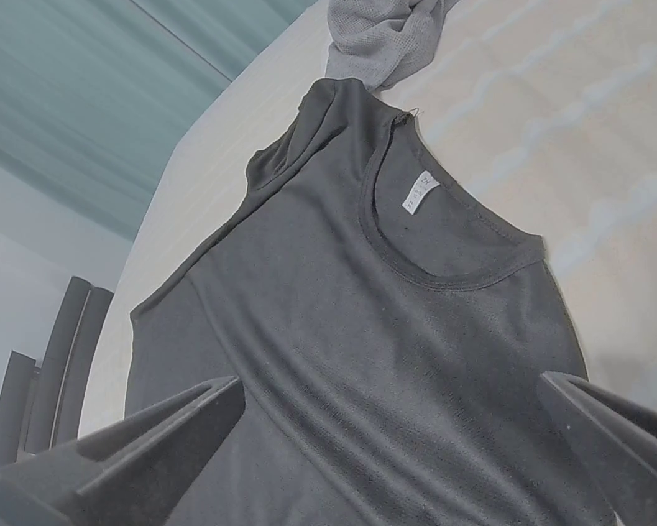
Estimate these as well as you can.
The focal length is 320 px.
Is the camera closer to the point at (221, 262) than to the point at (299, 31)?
yes

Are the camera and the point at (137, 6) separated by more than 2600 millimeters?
no

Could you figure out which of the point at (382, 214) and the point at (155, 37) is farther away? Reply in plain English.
Depth comparison of the point at (382, 214) and the point at (155, 37): the farther is the point at (155, 37).

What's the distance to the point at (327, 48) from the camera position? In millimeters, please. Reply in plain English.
The range from the camera to the point at (327, 48) is 543 millimeters.

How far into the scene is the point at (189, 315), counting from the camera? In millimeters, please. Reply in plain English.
The z-distance from the camera to the point at (189, 315) is 433 millimeters.

